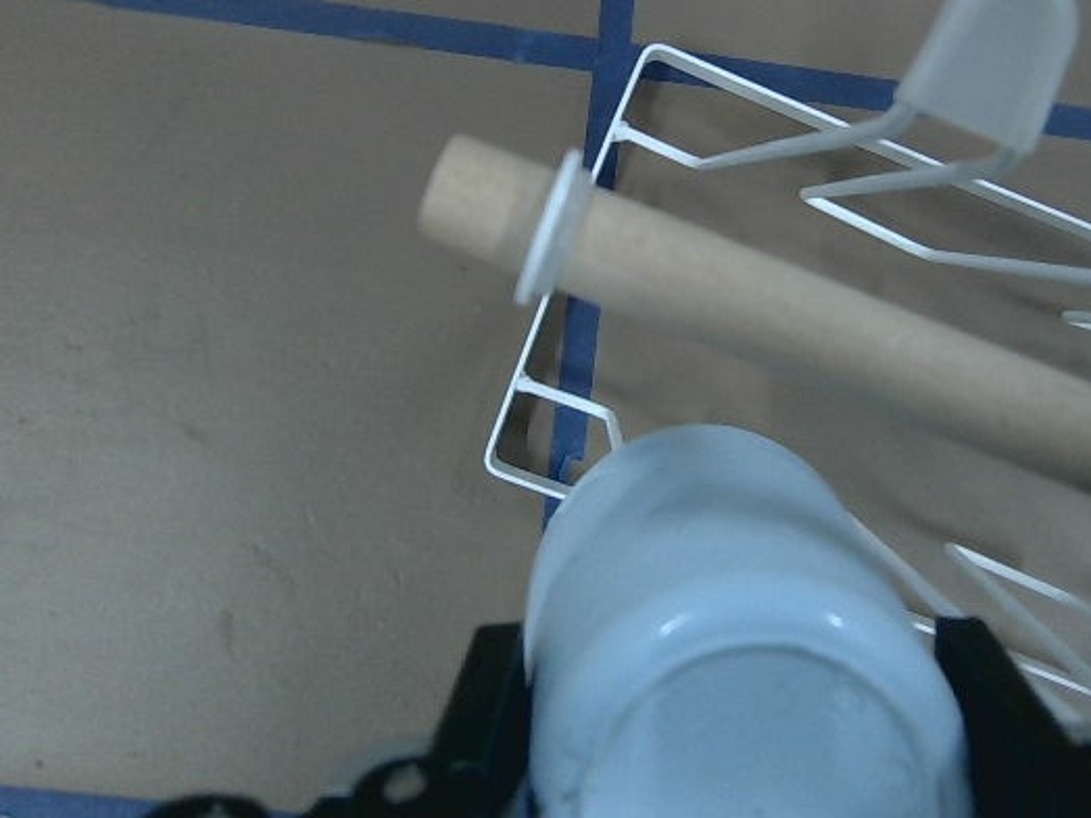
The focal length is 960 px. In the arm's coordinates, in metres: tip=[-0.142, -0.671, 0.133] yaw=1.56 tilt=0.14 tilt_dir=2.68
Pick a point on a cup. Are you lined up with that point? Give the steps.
Cup: pixel (724, 618)
Where the gripper would land: (728, 673)
Offset right in the picture ≈ -0.004 m
Offset up in the picture ≈ 0.016 m
Picture right, in the arm's axes = (cos(yaw), sin(yaw)) = (cos(1.56), sin(1.56)) = (0.011, 1.000)
Picture up, in the arm's axes = (-sin(yaw), cos(yaw)) = (-1.000, 0.011)
Move = offset right × picture right + offset up × picture up = -0.004 × (0.011, 1.000) + 0.016 × (-1.000, 0.011) = (-0.016, -0.004) m
Goal = tip + move = (-0.142, -0.671) + (-0.016, -0.004) = (-0.158, -0.675) m
Distance to move = √((-0.016)² + (-0.004)²) = 0.016 m
Lined up (within 0.02 m)? 0.016 < 0.02, so yes
